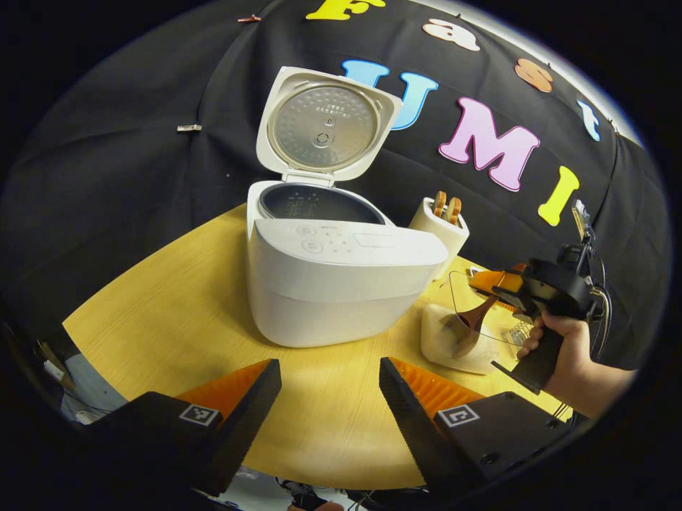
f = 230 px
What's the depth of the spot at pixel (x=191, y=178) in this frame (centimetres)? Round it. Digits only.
70
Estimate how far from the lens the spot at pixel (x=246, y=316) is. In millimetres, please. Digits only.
307
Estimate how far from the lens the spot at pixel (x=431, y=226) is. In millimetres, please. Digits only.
469
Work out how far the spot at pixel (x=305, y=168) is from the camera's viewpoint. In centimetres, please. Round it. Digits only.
40
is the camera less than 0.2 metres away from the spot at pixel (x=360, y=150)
No
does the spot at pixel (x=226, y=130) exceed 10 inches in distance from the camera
Yes
